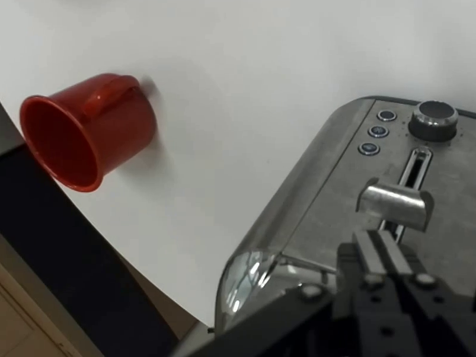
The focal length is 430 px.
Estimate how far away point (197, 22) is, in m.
0.345
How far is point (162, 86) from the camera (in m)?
0.402
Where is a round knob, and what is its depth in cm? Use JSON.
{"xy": [433, 120], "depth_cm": 24.8}
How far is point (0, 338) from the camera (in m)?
0.854
